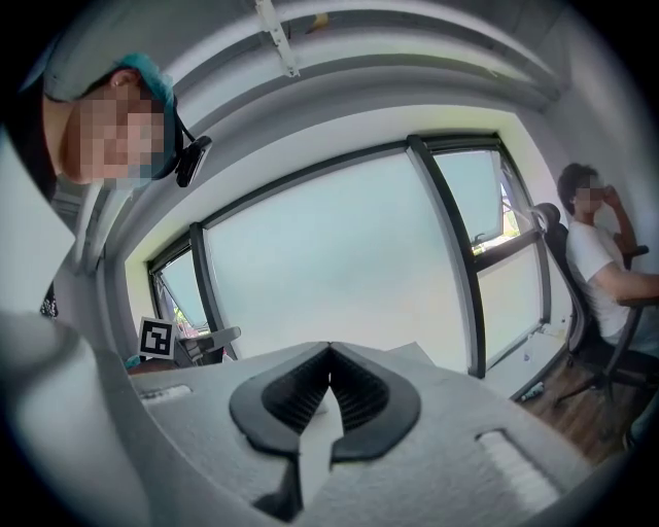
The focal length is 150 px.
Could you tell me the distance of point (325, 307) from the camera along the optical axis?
91.1 cm

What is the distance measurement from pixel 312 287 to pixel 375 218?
55.6 centimetres

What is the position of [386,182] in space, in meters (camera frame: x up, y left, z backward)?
(0.515, -0.344, -0.875)

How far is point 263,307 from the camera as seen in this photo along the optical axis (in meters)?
0.961

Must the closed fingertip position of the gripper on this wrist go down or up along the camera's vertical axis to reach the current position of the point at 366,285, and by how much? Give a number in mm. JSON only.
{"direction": "down", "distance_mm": 65}

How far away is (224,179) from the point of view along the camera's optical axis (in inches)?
26.87

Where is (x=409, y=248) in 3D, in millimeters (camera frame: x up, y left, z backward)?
(98, -457, -856)

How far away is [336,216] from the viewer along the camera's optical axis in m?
0.911

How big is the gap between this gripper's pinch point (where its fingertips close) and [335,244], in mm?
823

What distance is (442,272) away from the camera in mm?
828

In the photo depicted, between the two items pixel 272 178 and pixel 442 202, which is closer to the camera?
pixel 442 202

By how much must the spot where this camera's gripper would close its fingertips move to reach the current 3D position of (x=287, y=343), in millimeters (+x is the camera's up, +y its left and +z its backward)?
(-458, 279, -832)

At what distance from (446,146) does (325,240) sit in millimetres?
1025

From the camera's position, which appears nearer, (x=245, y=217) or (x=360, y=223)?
(x=360, y=223)

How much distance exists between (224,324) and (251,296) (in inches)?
12.23

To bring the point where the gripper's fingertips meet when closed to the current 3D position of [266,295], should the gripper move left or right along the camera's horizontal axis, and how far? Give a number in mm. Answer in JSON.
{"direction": "left", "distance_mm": 417}

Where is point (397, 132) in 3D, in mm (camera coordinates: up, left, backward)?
(778, -388, -705)

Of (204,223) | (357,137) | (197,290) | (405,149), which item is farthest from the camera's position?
(197,290)

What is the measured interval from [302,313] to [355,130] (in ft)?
3.529

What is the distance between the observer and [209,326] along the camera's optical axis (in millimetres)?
896

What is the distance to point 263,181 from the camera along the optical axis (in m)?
0.845

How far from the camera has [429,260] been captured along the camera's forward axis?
2.753ft

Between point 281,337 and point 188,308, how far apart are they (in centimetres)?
111.7

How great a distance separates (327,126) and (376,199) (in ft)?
1.588

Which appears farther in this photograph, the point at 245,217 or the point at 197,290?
the point at 197,290

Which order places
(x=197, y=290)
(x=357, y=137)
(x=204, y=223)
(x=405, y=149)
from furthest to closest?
(x=197, y=290), (x=204, y=223), (x=405, y=149), (x=357, y=137)

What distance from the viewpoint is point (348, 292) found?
89.7 cm
